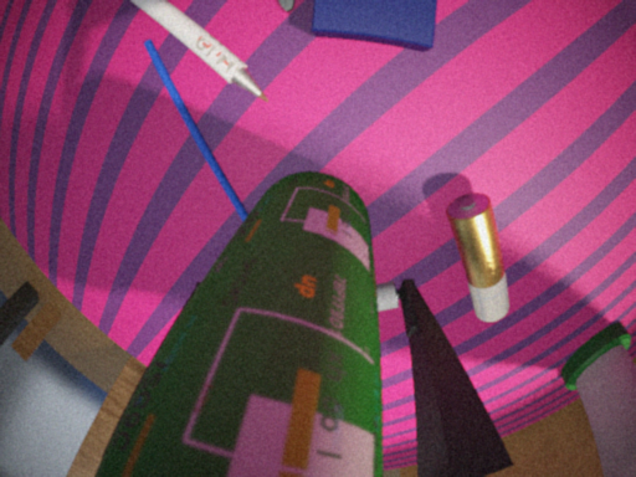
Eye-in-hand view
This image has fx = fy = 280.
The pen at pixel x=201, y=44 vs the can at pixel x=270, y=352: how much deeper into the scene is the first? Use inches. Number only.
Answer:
1.7
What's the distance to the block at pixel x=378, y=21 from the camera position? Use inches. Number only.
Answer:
2.8
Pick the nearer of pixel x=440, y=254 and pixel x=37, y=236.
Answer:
pixel x=440, y=254
